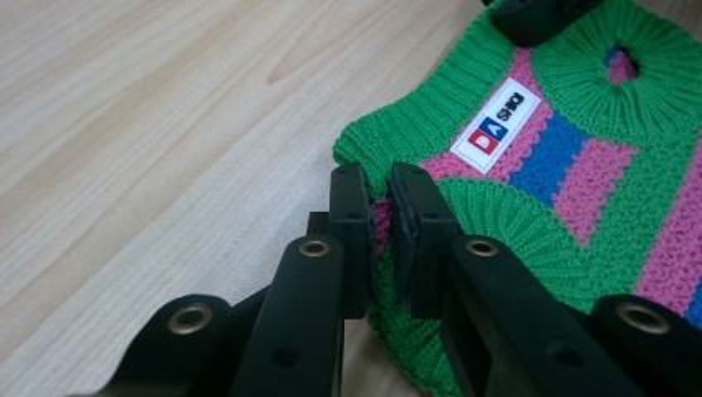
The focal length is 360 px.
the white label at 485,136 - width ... 1.3cm
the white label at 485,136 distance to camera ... 11.2cm
